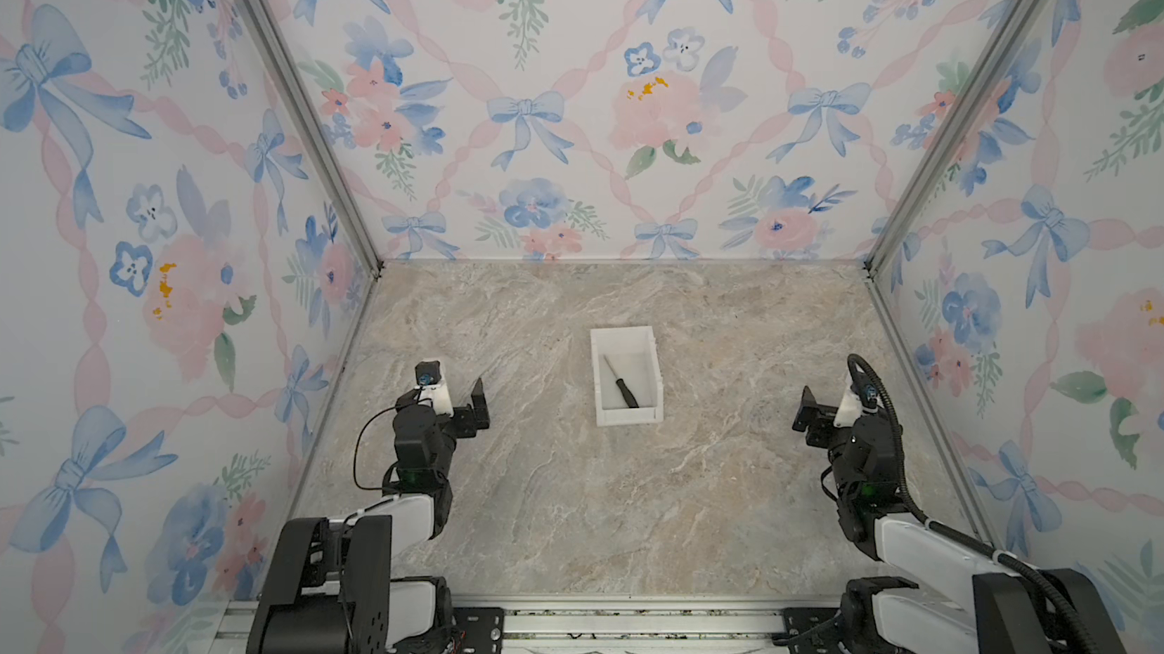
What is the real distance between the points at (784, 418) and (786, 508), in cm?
16.9
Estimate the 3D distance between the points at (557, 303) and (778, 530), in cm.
61.6
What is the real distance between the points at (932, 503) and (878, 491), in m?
0.29
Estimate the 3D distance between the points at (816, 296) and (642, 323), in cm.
39.7
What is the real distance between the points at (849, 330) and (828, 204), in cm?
27.5
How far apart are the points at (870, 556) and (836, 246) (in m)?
0.78
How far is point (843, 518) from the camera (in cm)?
68.3
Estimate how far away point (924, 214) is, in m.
1.09
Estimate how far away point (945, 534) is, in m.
0.56
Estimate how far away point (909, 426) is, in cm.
96.9
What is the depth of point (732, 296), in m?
1.17
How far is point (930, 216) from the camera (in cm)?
107.4
